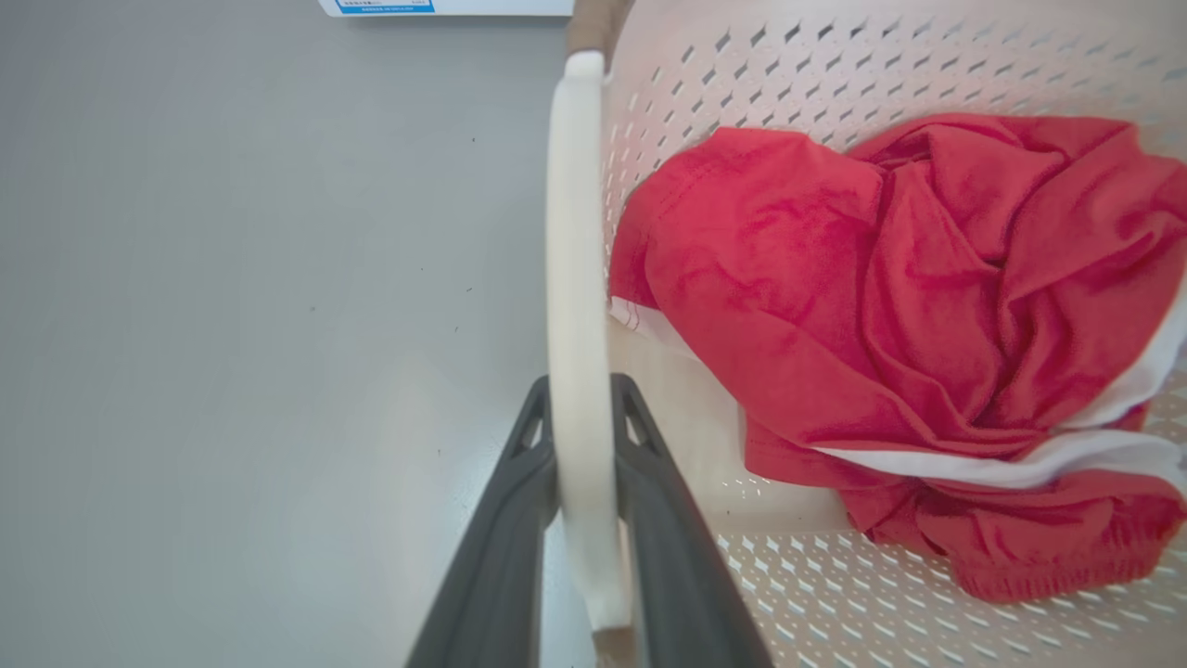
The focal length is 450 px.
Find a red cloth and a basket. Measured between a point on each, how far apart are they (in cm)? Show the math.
Red cloth: at (912, 289), depth ≈ 18.5 cm
Basket: at (835, 68), depth ≈ 17.1 cm
Gap in the image plane ≈ 9.3 cm
Depth gap = 18.5 − 17.1 = 1.4 cm
Distance = √(gap in the image plane² + depth gap²) = √(9.3² + 1.4²) = 9.4 cm
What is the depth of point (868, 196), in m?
0.195
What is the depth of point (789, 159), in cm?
20.0
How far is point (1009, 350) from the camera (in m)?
0.169
